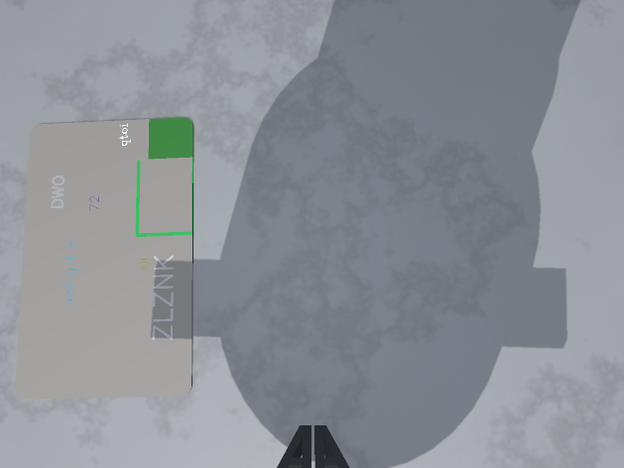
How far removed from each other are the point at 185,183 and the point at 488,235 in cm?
9.5

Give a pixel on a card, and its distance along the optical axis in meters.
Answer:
[107, 261], 0.117 meters

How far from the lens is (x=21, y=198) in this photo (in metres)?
0.121

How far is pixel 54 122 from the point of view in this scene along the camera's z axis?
0.405 ft

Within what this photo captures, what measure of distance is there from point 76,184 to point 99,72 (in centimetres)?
3.8

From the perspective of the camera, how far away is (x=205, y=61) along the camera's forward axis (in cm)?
12.4

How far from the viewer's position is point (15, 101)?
0.125 m

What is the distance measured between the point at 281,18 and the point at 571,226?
11.2 centimetres

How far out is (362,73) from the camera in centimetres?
12.1

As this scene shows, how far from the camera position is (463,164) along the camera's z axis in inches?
4.60

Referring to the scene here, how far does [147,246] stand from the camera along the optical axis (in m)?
0.117

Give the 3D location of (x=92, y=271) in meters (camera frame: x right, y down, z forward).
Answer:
(-0.068, 0.012, 0.116)

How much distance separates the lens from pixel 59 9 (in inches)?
5.03

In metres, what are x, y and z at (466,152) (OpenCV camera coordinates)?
(0.048, -0.025, 0.117)
